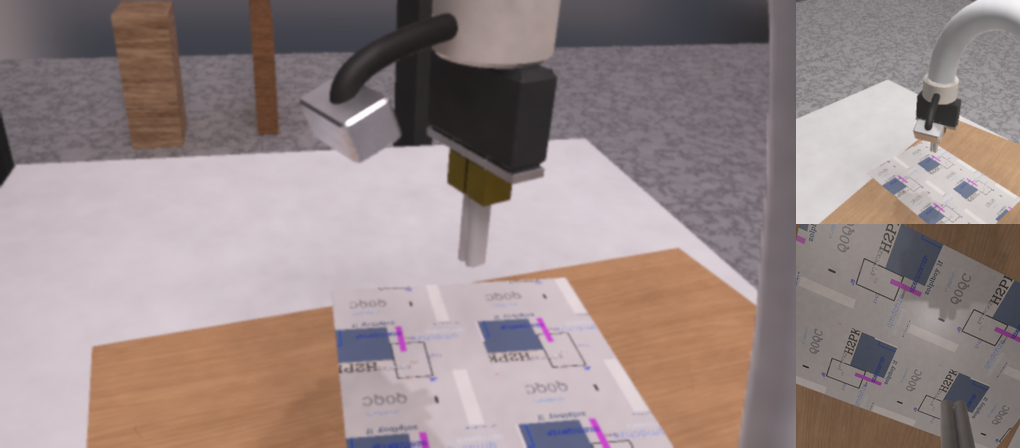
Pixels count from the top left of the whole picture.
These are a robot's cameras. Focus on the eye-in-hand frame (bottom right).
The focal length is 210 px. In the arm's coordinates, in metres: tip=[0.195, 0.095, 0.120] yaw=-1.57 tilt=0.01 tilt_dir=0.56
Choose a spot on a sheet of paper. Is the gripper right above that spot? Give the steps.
Sheet of paper: pixel (916, 327)
Where the gripper would land: (944, 341)
Gap right in the image ≈ -0.030 m
Gap up in the image ≈ 0.015 m
Image right, in the arm's axes = (cos(yaw), sin(yaw)) = (cos(-1.57), sin(-1.57)) = (0.001, -1.000)
Image up, in the arm's axes = (-sin(yaw), cos(yaw)) = (1.000, 0.001)
Move = gap right × image right + gap up × image up = -0.030 × (0.001, -1.000) + 0.015 × (1.000, 0.001) = (0.015, 0.030) m
Goal = tip + move = (0.195, 0.095) + (0.015, 0.030) = (0.210, 0.125) m
Distance to move = √(0.015² + 0.030²) = 0.034 m
Lined up (within 0.02 m)? 0.034 ≥ 0.02, so no
